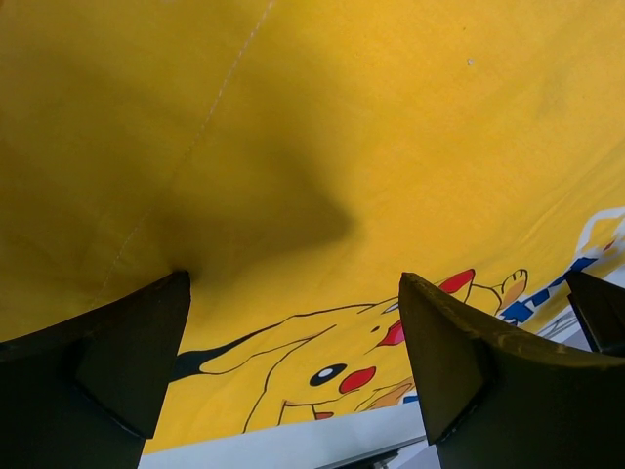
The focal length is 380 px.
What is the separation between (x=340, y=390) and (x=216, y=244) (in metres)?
0.222

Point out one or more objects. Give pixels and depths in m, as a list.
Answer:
- cloth (323, 146): 0.128 m

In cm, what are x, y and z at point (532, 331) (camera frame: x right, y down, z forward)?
(27.6, 11.4, 46.1)

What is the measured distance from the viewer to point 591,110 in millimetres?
180

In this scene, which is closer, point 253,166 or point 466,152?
point 253,166

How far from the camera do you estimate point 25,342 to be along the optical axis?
79mm

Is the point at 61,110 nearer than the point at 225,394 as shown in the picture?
Yes

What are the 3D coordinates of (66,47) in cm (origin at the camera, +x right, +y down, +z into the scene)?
(-5.0, -4.0, 8.0)

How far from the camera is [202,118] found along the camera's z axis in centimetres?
10.3

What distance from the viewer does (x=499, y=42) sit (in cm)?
12.8

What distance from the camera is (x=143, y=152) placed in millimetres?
102

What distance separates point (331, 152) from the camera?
13.1 centimetres

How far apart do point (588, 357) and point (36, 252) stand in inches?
5.34

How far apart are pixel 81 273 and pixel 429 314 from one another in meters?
0.109

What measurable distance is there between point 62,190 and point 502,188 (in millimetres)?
191

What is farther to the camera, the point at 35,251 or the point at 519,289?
the point at 519,289

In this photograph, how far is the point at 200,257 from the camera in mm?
139

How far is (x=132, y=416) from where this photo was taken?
103mm
